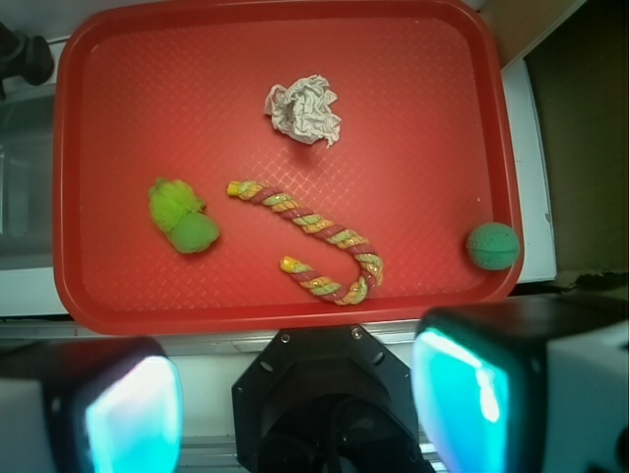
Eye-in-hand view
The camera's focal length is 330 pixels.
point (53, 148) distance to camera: 10.7 inches
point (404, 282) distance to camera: 11.3 inches
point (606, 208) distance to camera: 9.3 inches
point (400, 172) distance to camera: 11.6 inches
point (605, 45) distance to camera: 8.2 inches
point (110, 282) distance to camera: 10.9 inches
